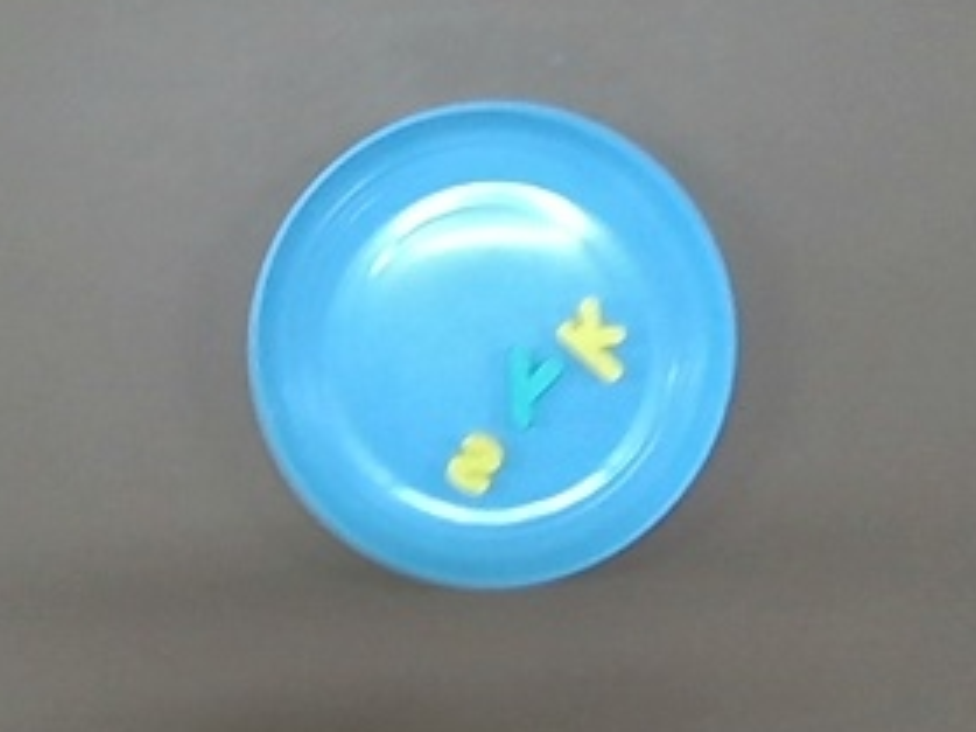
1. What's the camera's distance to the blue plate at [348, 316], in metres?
0.564 metres
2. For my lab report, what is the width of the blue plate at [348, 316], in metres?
0.198 metres
